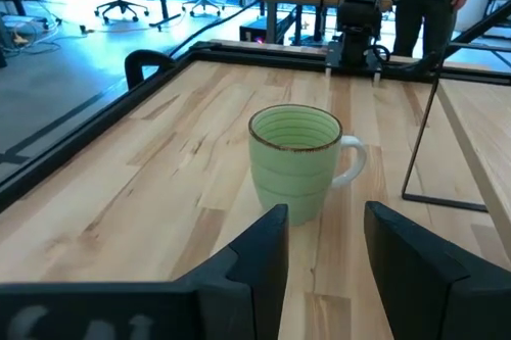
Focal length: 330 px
Edge to edge, how wide is the mug? Roughly is fine. Tell me briefly. Answer: The breadth of the mug is about 0.11 meters.
